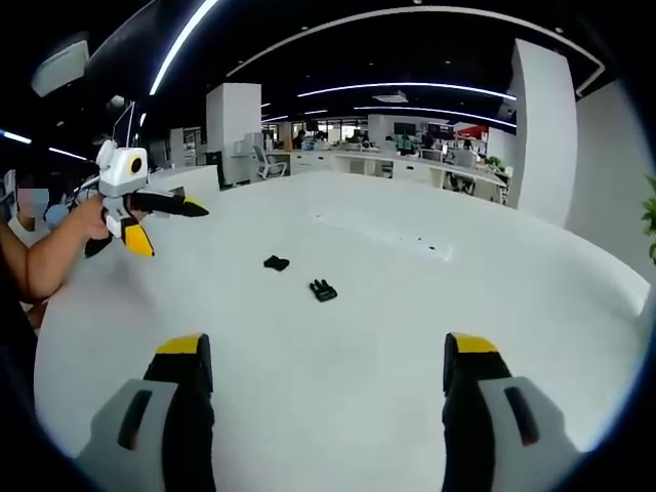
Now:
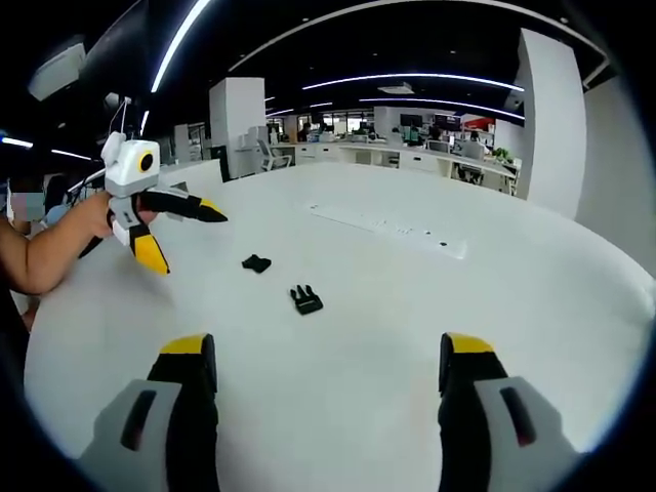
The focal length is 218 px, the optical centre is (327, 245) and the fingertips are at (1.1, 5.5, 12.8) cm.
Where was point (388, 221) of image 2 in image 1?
[386, 230]
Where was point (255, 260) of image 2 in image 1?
[275, 260]
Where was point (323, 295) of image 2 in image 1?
[336, 288]
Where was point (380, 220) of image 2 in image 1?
[379, 229]
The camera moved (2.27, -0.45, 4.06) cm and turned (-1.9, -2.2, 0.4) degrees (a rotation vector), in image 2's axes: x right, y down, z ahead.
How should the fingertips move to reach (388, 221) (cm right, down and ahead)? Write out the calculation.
Match in image 1: (386, 230)
Lens distortion: small
Without the rotation = (386, 230) rotated by (1.9, 2.2, -0.4) degrees = (395, 222)
Parallax in x = 395 - 388 = 7 px, too small to triangulate
Estimated depth ~ 32.3 cm
Right of the camera ~ 9.4 cm
Down from the camera ~ -3.6 cm
From the fingertips = (right, down, depth) - fingertips = (9.4, -3.6, 32.3) - (1.1, 5.5, 12.8) = (8.3, -9.1, 19.5) cm
Between the fingers? no
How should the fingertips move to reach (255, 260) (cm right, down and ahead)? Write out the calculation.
Match in image 1: (275, 260)
Lens distortion: small
Without the rotation = (275, 260) rotated by (1.9, 2.2, -0.4) degrees = (284, 253)
Parallax in x = 284 - 255 = 29 px
Pixels from centre = 284 - 327 = -43 px
Depth = (focal length * move right - pixels from centre * move ahead) / parallax = (218 * 2.27 - (-43) * 4.06) / 29 = (494.86 - (-174.58)) / 29 = 669.44 / 29 = 23.1 cm
Right of the camera ~ -7.9 cm
Down from the camera ~ 1.7 cm
From the fingertips = (right, down, depth) - fingertips = (-7.9, 1.7, 23.1) - (1.1, 5.5, 12.8) = (-9.0, -3.8, 10.3) cm
Between the fingers? no
